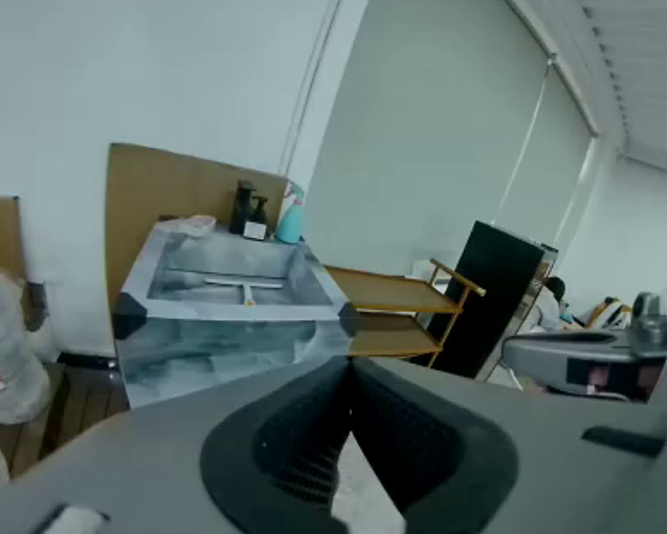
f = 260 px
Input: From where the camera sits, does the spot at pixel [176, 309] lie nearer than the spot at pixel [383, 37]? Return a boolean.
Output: true
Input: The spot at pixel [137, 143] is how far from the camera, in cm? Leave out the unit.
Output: 64.3
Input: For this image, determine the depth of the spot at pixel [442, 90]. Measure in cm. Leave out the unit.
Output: 116.8
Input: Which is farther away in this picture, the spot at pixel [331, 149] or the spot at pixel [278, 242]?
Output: spot at pixel [331, 149]
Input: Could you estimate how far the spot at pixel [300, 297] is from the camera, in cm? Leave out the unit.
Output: 80.2
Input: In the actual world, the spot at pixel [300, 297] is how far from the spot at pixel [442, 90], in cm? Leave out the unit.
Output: 132.5
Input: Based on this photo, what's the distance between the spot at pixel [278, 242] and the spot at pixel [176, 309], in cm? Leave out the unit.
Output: 46.4
